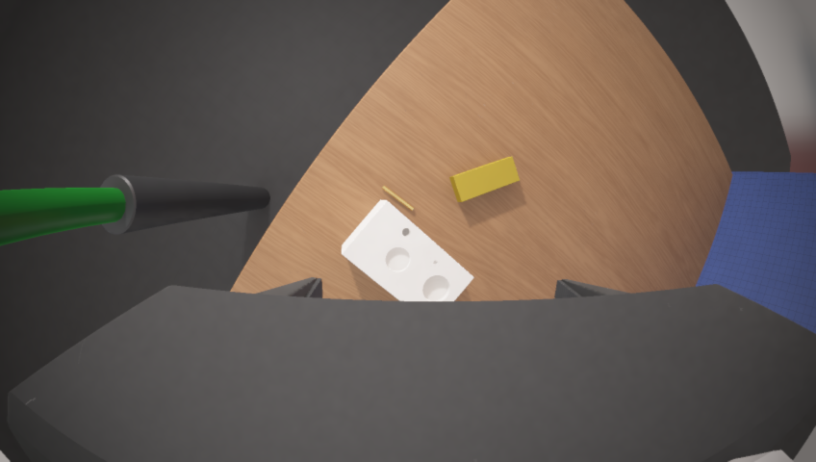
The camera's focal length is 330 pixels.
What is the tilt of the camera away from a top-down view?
around 12°
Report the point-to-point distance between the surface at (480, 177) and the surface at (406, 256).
around 158 mm
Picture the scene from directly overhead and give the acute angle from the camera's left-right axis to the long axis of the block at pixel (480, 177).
around 20°
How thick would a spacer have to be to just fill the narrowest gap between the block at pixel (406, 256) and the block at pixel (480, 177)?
around 70 mm
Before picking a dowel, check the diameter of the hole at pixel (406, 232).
around 10 mm
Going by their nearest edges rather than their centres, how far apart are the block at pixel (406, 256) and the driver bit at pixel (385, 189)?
around 13 mm
